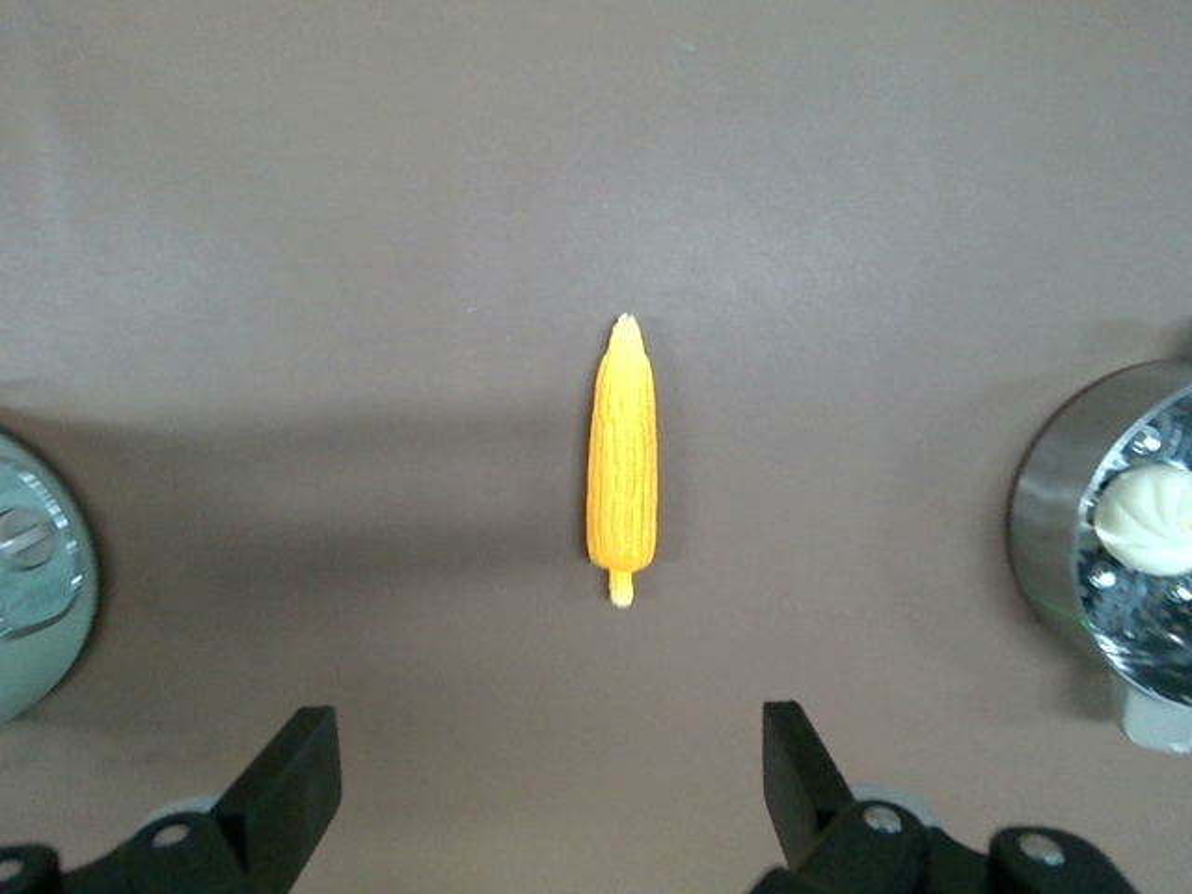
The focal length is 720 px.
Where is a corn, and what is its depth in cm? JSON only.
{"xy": [623, 447], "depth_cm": 49.4}
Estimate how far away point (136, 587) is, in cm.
55.8
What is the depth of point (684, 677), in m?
0.563
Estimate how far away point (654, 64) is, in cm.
48.7
